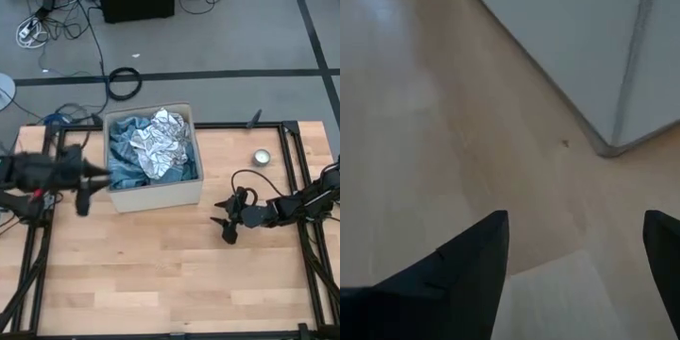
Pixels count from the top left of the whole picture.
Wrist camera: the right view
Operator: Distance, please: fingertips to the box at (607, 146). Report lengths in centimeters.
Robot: ~7.2 centimeters
